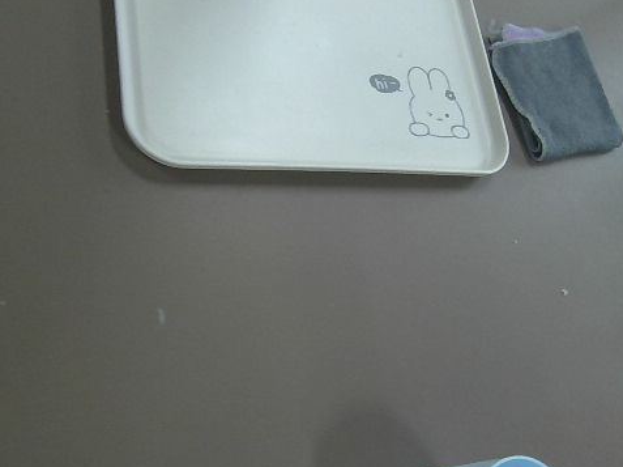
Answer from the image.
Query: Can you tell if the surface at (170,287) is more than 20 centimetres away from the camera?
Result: yep
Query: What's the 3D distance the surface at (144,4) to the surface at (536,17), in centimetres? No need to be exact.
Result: approximately 38 centimetres
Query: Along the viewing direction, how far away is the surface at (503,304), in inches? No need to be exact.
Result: approximately 18 inches
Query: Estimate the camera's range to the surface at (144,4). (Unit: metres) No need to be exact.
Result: approximately 0.40 metres
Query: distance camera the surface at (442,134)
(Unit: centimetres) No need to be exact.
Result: approximately 48 centimetres
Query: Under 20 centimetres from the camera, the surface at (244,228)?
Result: nope
